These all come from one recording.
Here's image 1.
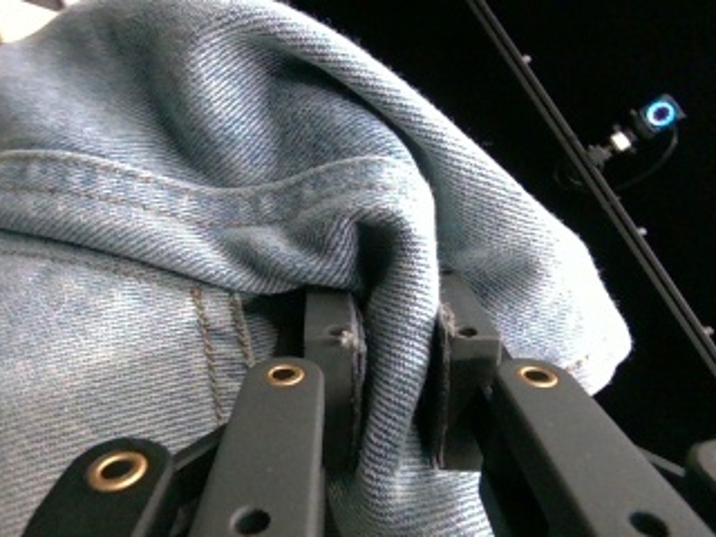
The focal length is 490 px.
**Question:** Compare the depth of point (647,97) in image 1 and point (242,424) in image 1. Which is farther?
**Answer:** It's point (647,97) in image 1.

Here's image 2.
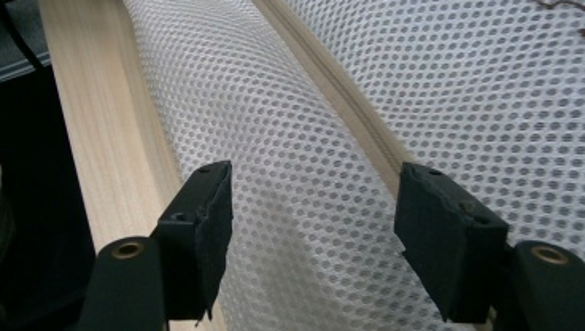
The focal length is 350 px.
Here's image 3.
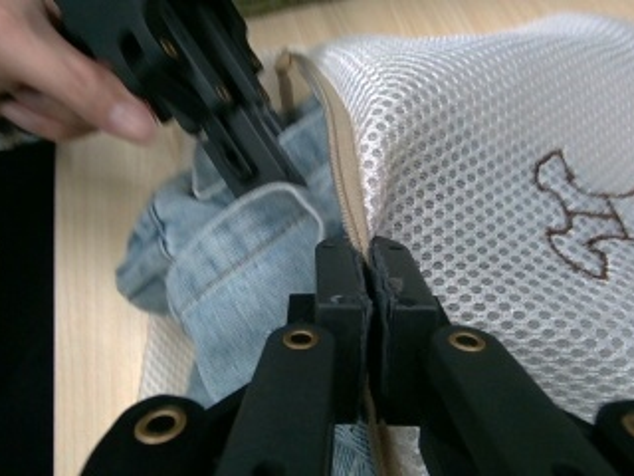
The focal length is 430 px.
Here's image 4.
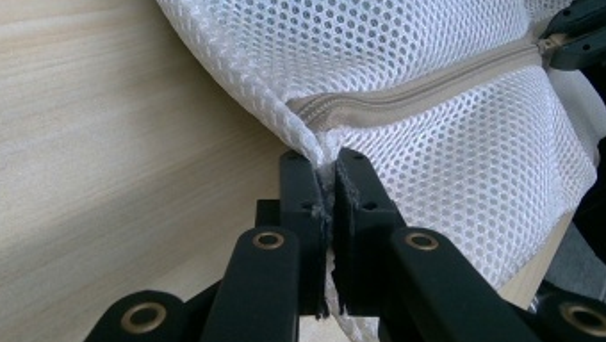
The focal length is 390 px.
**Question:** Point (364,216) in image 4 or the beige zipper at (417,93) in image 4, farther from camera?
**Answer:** Probably the beige zipper at (417,93) in image 4.

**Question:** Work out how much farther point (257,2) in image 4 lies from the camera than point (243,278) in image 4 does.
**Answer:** The gap is 0.3 feet.

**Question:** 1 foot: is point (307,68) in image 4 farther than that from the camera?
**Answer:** nope

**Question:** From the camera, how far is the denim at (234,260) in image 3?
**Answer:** Looks like 0.5 feet.

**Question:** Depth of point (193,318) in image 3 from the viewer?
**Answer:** The camera is 0.5 feet from point (193,318) in image 3.

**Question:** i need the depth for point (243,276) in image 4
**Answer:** Roughly 0.2 feet.

